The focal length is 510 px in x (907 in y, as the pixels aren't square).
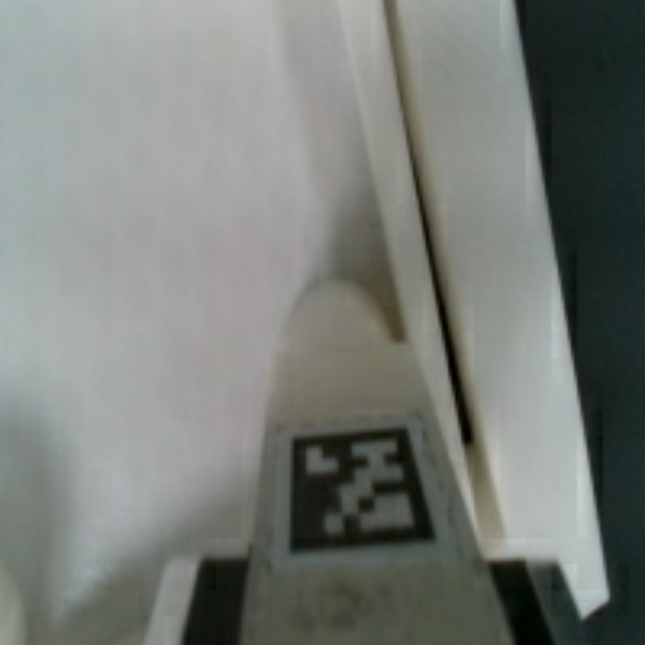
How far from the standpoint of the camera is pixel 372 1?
3.76 inches

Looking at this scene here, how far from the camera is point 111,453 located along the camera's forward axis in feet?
0.458

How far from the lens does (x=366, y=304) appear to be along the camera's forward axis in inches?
4.49

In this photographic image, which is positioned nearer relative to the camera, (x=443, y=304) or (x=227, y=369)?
(x=443, y=304)

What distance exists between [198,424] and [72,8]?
0.211 feet

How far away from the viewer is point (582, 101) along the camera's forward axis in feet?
0.413

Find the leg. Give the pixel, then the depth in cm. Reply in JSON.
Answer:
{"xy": [362, 456], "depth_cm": 7.7}

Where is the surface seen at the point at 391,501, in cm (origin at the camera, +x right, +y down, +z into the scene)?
(1.0, 1.4, 7.1)

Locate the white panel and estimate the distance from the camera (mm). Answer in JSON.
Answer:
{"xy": [120, 262], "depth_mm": 130}

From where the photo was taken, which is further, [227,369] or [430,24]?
[227,369]

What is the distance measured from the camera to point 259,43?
0.121 meters

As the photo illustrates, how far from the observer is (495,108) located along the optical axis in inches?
3.88

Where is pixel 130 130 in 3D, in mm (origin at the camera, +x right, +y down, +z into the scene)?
(-46, -26, 124)

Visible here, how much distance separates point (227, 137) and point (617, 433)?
11.5 cm

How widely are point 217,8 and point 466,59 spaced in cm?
5.8

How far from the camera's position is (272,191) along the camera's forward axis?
0.127 m

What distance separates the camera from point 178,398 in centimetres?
13.7

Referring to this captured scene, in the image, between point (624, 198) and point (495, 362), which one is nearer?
point (495, 362)

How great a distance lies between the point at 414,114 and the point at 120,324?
3.20 inches

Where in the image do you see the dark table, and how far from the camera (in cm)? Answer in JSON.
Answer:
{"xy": [620, 133], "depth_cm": 12.7}
